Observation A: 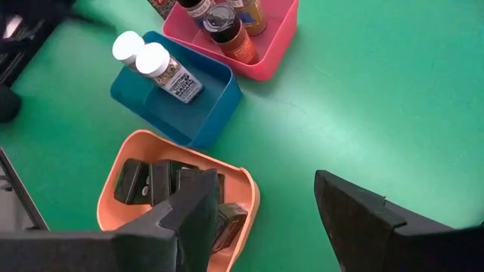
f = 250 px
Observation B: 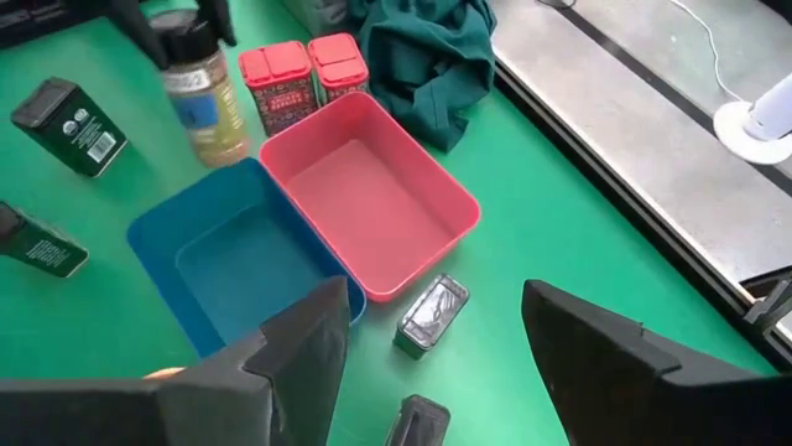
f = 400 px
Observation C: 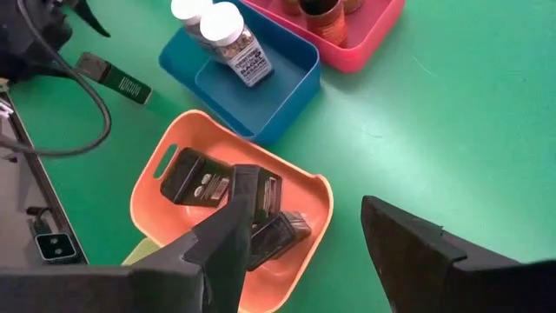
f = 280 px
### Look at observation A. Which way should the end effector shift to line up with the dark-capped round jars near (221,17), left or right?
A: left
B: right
A

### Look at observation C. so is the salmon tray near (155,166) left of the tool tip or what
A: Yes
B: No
A

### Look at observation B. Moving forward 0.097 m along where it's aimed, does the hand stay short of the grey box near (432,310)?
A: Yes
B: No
A

